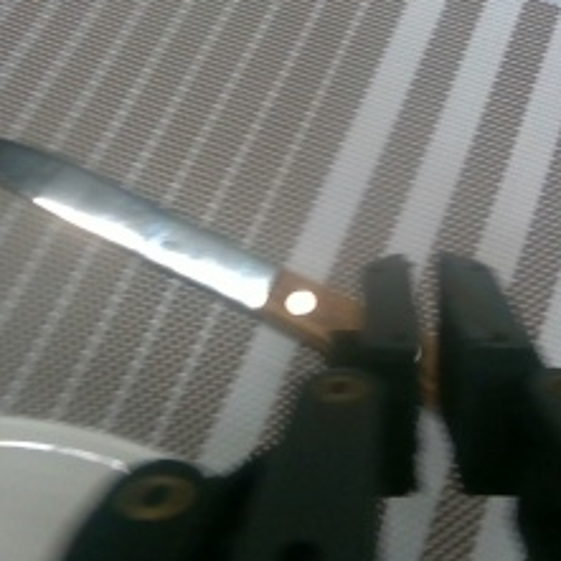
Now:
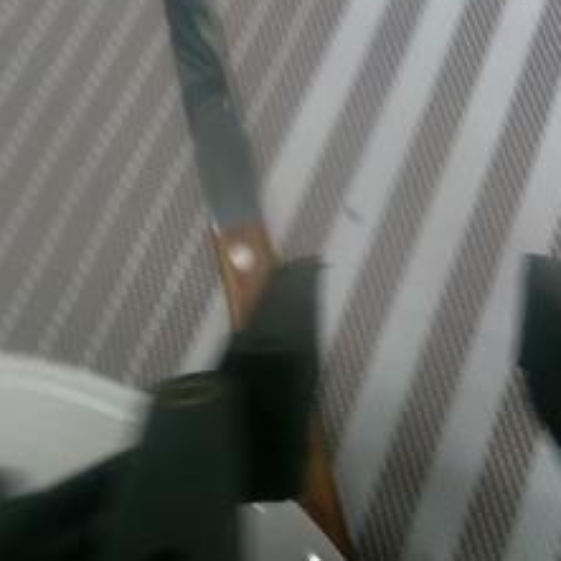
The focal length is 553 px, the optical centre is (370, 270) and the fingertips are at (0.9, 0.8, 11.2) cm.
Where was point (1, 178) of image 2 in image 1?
[2, 242]
